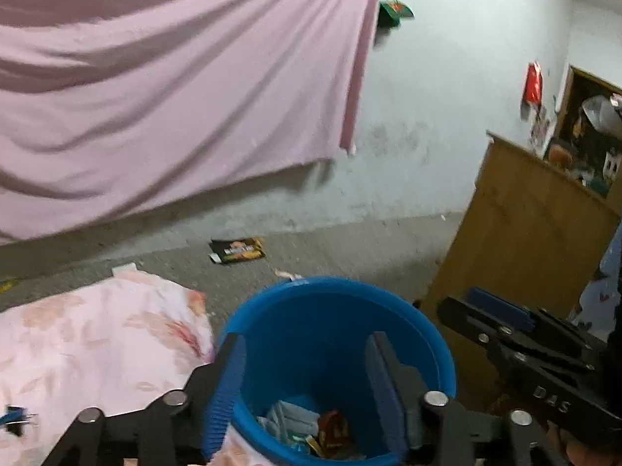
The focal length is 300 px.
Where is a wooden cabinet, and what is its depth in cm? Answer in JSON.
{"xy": [524, 237], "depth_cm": 56.7}
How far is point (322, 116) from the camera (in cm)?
100.5
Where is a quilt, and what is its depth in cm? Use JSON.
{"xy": [70, 340], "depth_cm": 20.1}
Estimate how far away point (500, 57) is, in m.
1.319
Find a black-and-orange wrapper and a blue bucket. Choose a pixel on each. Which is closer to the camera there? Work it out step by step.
Black-and-orange wrapper: pixel (237, 251), depth ≈ 116.5 cm
Blue bucket: pixel (326, 284), depth ≈ 39.9 cm
Comparison: 39.9 < 116.5
Closer to the camera: blue bucket
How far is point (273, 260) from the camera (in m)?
1.176
